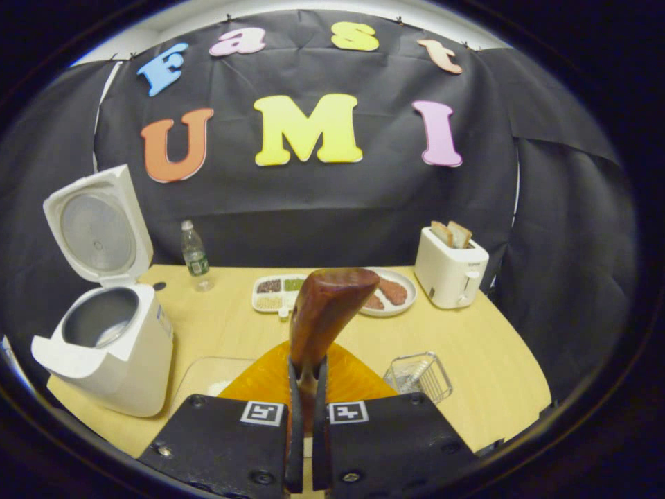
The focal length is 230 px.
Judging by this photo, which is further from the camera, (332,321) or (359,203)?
(359,203)

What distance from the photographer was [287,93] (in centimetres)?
58.6

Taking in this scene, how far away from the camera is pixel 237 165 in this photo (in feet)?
2.14

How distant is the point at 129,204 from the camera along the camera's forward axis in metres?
0.24

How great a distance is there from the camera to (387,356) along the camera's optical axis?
0.38 metres

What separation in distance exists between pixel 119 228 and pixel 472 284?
754 millimetres

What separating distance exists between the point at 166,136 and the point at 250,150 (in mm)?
349

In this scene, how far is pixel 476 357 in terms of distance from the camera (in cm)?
33.8

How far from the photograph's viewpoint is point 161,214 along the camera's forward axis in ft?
2.13

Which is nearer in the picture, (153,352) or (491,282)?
(153,352)

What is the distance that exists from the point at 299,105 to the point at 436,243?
65.9cm

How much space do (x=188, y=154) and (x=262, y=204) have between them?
14.09 inches

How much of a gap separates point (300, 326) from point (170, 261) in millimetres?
898

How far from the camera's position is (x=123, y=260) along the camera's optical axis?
0.29 meters

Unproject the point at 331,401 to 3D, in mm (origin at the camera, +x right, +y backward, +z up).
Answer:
(2, -70, -69)

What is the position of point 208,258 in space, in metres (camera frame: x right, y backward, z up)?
(-0.464, -0.749, -0.036)

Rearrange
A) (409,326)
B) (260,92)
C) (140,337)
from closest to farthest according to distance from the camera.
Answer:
(140,337)
(409,326)
(260,92)

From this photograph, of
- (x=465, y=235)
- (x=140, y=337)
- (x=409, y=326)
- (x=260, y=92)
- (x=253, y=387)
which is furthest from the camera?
(x=260, y=92)

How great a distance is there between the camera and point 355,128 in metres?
0.66

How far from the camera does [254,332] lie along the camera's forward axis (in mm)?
431

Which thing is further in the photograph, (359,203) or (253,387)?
(359,203)

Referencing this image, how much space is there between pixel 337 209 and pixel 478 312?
22.49 inches

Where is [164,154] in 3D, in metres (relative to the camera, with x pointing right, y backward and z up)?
(-0.590, -0.562, 0.400)
